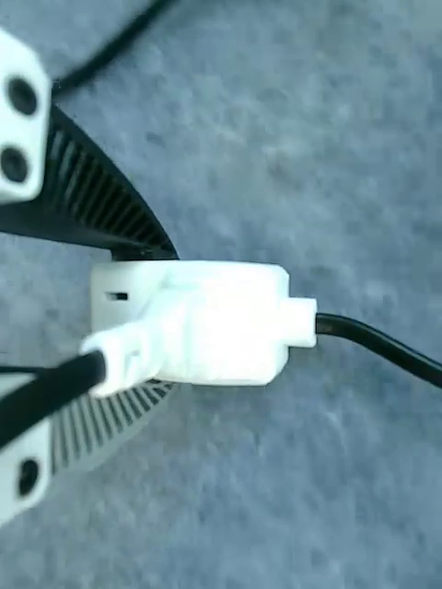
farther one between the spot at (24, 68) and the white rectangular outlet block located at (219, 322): The white rectangular outlet block located at (219, 322)
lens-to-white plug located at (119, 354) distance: 83 millimeters
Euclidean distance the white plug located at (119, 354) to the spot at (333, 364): 68 millimeters
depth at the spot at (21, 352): 153 millimeters
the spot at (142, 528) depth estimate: 132 millimeters
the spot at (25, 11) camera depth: 178 millimeters
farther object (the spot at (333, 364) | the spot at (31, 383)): The spot at (333, 364)
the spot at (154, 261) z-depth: 112 millimeters
